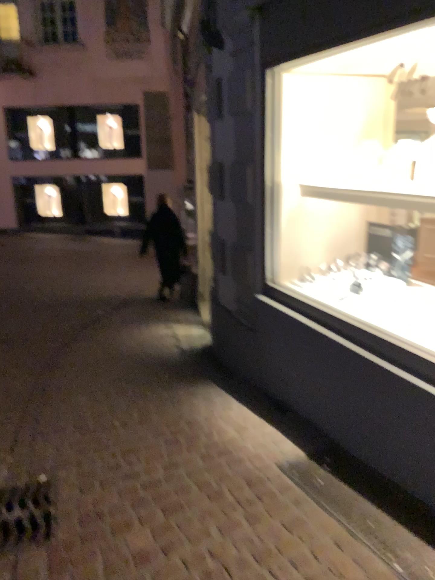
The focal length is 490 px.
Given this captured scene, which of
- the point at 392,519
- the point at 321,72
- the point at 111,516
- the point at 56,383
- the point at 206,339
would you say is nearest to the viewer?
the point at 392,519

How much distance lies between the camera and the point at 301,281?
3.08 meters

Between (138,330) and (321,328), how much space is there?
2577 millimetres

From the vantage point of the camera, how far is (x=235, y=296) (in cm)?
337

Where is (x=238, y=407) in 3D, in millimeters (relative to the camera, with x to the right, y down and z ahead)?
(127, 739, 2893)

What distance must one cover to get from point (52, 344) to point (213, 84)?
102 inches

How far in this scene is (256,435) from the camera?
2.54m

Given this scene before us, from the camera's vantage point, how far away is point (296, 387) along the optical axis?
2.72 m

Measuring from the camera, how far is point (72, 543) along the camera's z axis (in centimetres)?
183

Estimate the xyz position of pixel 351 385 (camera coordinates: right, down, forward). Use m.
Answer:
(0.62, 0.47, 2.26)

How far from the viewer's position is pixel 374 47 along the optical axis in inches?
98.2

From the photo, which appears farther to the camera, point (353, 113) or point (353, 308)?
point (353, 113)

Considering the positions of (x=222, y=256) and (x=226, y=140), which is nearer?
(x=226, y=140)

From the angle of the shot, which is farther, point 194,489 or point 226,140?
point 226,140

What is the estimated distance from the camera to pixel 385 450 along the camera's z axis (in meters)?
2.10

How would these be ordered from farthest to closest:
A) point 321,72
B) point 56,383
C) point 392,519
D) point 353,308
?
point 56,383, point 321,72, point 353,308, point 392,519

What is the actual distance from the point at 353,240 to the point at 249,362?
3.62ft

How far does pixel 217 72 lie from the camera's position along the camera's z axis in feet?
10.5

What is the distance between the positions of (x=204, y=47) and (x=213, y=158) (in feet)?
2.86

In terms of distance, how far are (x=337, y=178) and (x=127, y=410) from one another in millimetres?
1955

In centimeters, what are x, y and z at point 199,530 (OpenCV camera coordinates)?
(-6, 92, 181)

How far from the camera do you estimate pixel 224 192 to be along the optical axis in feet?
10.8

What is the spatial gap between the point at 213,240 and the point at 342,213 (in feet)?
3.09
